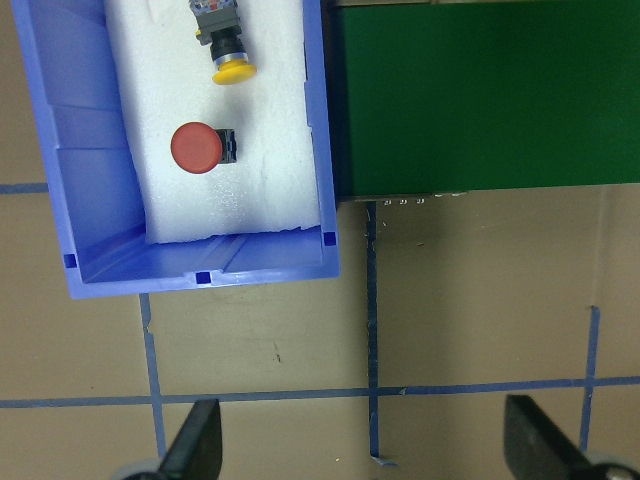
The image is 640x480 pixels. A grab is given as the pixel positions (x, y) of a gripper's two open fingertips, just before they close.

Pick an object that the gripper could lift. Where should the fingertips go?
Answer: [[205, 111], [205, 185]]

